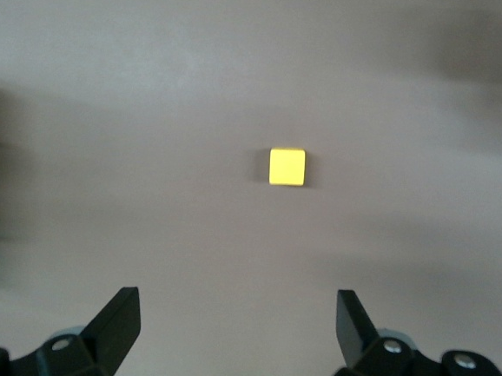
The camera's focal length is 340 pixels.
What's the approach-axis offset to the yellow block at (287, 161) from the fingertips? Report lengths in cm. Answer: About 32.1 centimetres
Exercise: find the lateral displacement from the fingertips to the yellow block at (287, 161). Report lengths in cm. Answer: Right: 4.8 centimetres
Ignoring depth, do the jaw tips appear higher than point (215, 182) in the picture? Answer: No
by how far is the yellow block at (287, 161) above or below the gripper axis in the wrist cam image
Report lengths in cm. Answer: Up: 4.3 centimetres
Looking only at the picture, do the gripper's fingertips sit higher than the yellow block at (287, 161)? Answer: No
